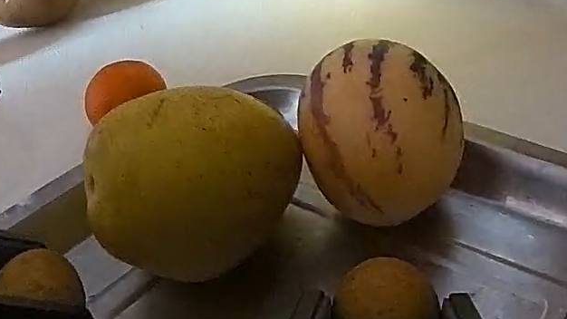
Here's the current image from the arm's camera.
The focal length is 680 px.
**Turning the photo upside down by flipping it top to bottom, on which side would the yellow fruit at column 189, row 171 appear, left or right?**
left

**Wedging a spacer between the yellow fruit at column 189, row 171 and the purple-striped melon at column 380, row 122, should it be placed just right or left of the purple-striped melon in the image?**
left

**In pixel coordinates with the origin at the top-left and y increasing downward, which has the smaller y value: the yellow fruit at column 189, row 171 or the purple-striped melon?**
the purple-striped melon

